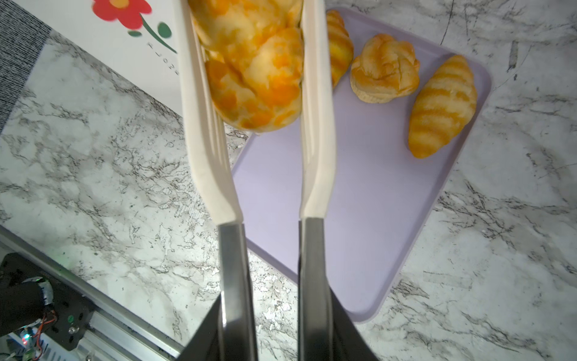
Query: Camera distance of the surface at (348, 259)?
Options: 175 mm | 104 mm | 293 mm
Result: 293 mm
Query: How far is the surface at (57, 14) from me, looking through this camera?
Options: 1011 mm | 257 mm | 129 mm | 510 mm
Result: 129 mm
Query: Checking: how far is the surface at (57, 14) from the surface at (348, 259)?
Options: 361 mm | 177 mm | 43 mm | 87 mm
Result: 361 mm
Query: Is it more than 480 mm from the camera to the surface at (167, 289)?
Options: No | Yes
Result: No
